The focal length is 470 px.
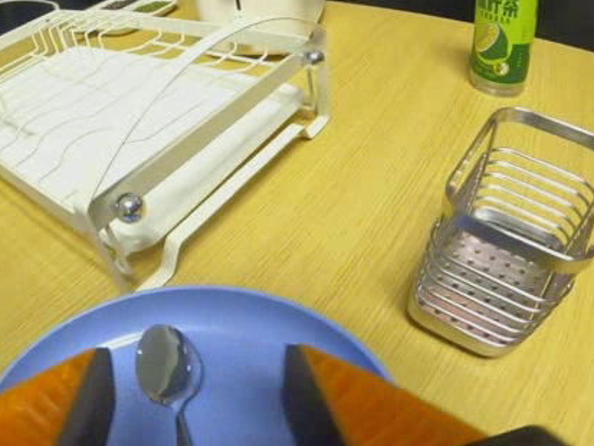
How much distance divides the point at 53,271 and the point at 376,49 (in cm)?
43.0

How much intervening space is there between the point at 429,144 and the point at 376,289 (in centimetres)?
16.1

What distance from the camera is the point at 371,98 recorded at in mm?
426

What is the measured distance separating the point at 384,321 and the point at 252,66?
13.78 inches

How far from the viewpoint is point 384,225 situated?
307 millimetres

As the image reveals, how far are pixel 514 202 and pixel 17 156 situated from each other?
0.411 meters

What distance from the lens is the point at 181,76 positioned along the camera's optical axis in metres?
0.453

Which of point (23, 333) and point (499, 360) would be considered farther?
point (23, 333)

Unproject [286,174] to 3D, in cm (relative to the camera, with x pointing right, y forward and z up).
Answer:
(-0.7, 35.2, 4.1)

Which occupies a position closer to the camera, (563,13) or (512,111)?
(512,111)

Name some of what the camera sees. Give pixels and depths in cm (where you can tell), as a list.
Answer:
- green-labelled bottle (505, 3): 34.3 cm
- metal spoon (177, 435)
- metal basket (517, 232)
- white dish rack (131, 111)

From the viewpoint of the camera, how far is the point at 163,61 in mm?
476

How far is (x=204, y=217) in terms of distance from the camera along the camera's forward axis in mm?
293

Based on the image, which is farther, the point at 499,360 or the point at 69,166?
the point at 69,166

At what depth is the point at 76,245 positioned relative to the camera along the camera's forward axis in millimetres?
308

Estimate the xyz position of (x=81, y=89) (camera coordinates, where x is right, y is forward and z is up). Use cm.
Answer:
(-23.3, 45.6, 16.5)

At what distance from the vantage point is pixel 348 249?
295 mm

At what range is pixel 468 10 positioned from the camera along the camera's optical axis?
23.89 inches
